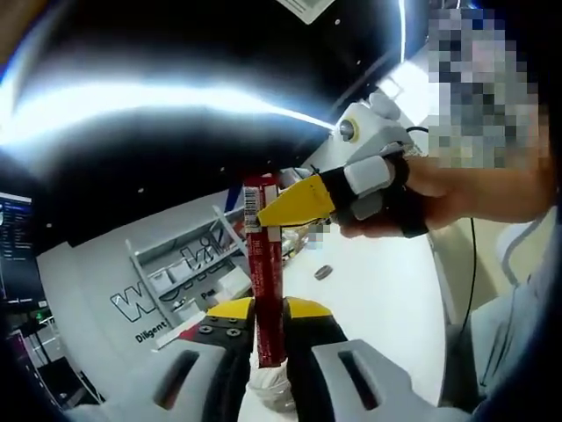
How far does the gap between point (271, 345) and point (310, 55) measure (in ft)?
11.42

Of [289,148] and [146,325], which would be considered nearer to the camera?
[146,325]

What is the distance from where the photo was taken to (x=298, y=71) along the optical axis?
2451mm

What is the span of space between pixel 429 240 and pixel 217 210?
2.80 m

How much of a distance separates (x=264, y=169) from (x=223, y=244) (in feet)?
8.00

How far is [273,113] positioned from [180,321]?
3634 millimetres

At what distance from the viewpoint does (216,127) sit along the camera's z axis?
2.49m

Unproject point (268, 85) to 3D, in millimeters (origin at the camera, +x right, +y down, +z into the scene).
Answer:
(-105, -1999, 2415)

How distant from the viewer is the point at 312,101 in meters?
3.55

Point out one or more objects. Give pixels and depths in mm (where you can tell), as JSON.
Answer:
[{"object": "table", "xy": [385, 309], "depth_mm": 279}, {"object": "white cup", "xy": [269, 382]}, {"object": "long red coffee stick pouch", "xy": [267, 291], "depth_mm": 118}]

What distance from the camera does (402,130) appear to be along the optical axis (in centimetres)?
14.4

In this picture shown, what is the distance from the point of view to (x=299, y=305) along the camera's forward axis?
0.09m

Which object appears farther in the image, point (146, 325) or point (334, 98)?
point (334, 98)

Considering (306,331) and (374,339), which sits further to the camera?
(374,339)

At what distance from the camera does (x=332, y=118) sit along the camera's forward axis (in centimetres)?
477.5

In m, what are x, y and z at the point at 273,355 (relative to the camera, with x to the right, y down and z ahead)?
(-0.001, 0.109, 0.111)

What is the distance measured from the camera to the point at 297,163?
19.435 feet

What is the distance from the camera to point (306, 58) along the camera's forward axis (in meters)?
2.23
